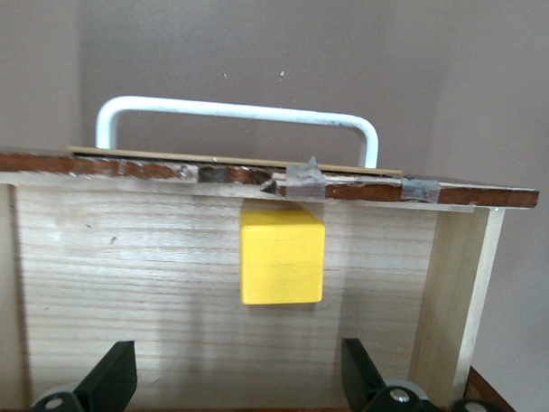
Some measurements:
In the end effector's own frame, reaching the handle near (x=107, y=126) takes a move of 7.7 centimeters to the left, 10.7 centimeters up and 4.7 centimeters forward.
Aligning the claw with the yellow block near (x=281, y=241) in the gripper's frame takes 2.2 centimeters to the right and 4.2 centimeters up.
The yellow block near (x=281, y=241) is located 6.3 centimeters from the end effector's fingertips.
